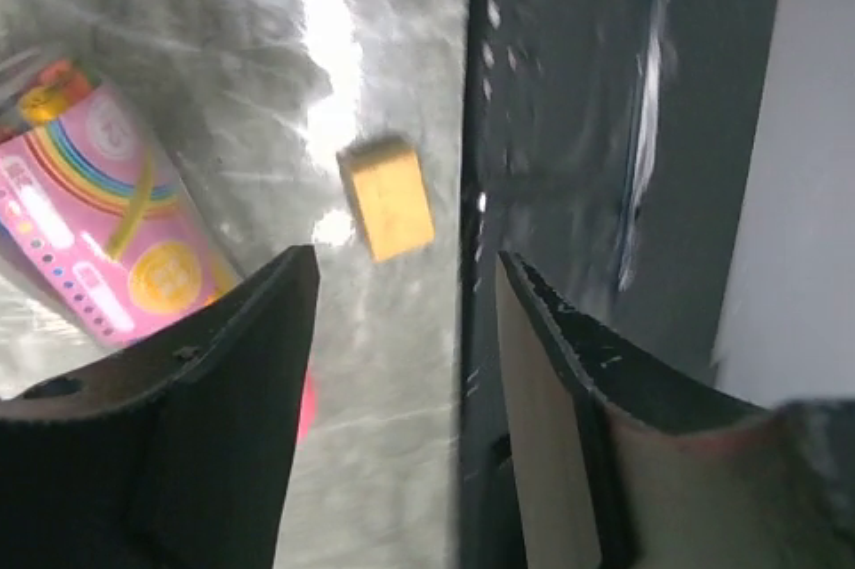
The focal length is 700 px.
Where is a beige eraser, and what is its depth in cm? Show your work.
Location: (386, 178)
Edges: (378, 151), (406, 250)
Size in the image = sqrt((406 - 378)^2 + (250 - 151)^2) = 103 px
True size: about 3.4 cm
Distance = focal length * true size / size in the image = 700 * 3.4 / 103 = 23.1 cm
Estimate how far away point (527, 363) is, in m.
0.10
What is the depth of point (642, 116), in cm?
25.3
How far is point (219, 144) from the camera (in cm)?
20.6
